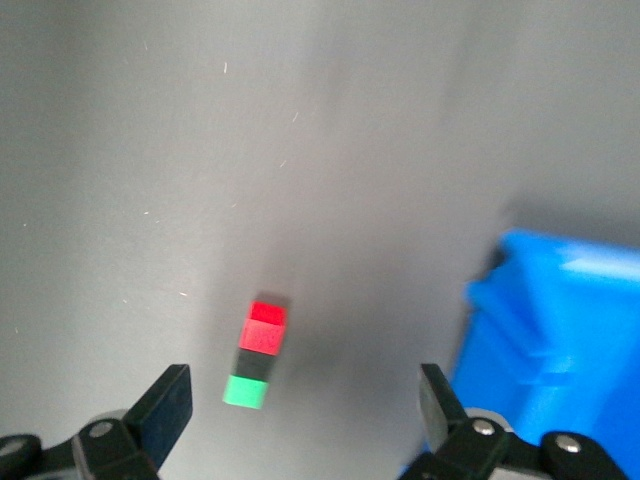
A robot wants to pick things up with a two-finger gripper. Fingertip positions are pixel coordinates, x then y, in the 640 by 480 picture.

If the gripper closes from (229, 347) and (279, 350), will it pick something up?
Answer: Yes

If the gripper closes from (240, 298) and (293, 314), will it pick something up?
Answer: No

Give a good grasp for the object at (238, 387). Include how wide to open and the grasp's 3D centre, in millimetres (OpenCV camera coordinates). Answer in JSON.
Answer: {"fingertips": [[228, 343], [281, 353]], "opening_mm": 56, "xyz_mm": [-71, 114, 408]}

